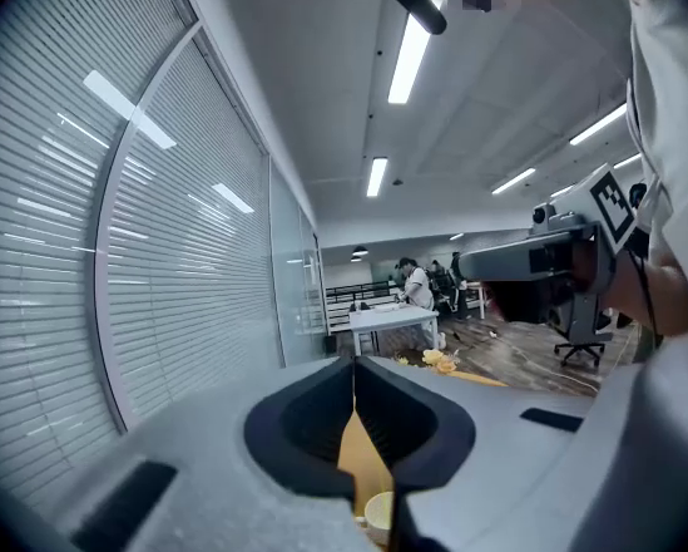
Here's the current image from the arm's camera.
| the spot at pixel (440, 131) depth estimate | 2.58m |
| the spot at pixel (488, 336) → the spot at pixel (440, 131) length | 3.67m |
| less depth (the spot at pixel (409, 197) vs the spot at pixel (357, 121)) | the spot at pixel (357, 121) |
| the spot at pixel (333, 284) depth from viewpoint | 5.41m |
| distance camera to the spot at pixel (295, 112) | 2.03m |
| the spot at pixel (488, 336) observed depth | 2.62m |
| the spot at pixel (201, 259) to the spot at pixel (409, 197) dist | 4.82m |
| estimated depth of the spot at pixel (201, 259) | 0.62m |
